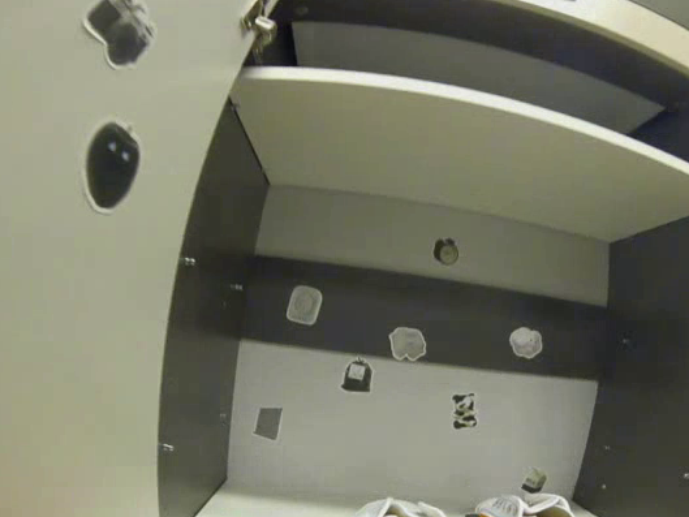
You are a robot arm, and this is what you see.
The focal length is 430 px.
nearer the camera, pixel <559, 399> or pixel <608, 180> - Pixel <608, 180>.
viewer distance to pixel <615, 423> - 16.5 inches.
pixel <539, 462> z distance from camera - 18.5 inches.
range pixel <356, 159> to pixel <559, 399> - 17.3 inches.
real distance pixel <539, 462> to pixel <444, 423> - 6.5 inches.
